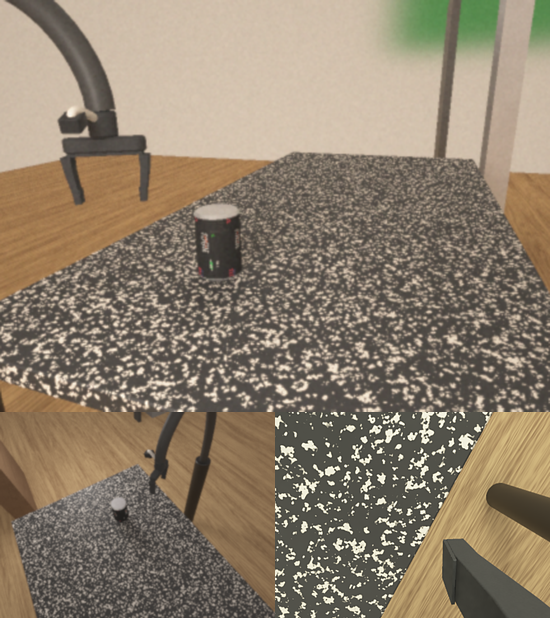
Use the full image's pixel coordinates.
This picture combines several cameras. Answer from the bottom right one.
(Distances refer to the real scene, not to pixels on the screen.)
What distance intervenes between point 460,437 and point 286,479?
15.4 centimetres

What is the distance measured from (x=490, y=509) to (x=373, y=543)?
0.753 meters

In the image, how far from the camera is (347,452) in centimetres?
22.7

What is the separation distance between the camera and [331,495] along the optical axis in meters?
0.235

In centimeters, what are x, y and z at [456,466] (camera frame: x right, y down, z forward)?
(3.8, -4.2, 23.6)

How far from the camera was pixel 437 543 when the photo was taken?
95.4cm

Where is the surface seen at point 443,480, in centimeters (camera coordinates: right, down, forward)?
(2.7, -3.0, 23.8)

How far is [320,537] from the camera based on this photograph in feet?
0.798

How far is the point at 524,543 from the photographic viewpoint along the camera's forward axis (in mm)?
973

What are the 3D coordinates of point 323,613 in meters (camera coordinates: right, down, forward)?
(-0.091, 0.101, 0.263)

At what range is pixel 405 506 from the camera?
0.241 meters

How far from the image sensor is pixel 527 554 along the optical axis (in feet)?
3.228

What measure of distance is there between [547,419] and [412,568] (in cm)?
66.8

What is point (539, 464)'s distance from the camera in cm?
90.8

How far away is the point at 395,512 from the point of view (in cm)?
24.2
